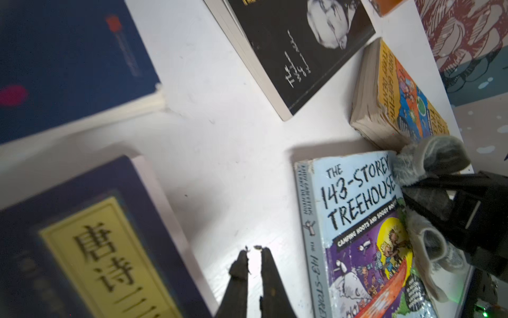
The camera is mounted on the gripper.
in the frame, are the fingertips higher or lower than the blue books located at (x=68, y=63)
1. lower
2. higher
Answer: 1. lower
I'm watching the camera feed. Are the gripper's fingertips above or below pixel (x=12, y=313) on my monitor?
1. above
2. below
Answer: 1. above
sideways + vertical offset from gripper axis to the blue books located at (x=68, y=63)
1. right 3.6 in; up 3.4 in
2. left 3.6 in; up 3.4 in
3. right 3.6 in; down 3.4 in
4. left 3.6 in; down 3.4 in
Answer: 2. left 3.6 in; up 3.4 in
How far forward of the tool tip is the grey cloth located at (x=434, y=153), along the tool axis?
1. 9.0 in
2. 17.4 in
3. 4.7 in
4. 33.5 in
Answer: 3. 4.7 in
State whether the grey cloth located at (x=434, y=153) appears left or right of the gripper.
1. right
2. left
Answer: 1. right
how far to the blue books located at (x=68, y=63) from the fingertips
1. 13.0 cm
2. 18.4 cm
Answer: 1. 13.0 cm
